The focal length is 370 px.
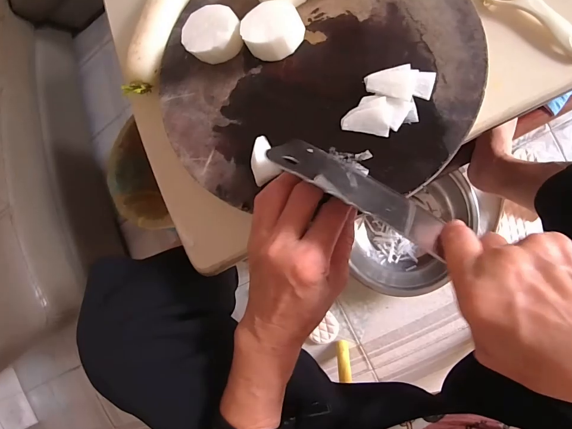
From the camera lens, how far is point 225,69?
32.4cm

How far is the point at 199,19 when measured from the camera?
30.1cm

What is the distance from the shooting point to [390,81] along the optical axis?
26.7cm

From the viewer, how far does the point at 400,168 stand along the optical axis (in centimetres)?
27.1

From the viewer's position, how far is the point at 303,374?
1.349 feet

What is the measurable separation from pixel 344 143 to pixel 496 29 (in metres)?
0.21

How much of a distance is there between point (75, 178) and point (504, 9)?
37.75 inches

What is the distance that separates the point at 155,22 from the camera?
336 millimetres

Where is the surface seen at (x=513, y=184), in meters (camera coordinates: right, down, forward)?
(0.336, -0.050, 0.469)

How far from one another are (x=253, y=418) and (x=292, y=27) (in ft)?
1.09

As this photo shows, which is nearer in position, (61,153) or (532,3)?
(532,3)

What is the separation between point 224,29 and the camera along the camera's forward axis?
0.29 metres

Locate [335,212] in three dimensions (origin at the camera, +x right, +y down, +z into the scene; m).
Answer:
(0.034, -0.001, 0.252)

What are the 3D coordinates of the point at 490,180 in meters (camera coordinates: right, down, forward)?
(0.327, -0.060, 0.526)

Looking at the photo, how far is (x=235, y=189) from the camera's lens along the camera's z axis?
1.027ft

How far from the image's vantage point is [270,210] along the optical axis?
0.26 meters

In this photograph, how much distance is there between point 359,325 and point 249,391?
1.809ft

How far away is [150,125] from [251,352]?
278 mm

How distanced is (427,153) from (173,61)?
0.867ft
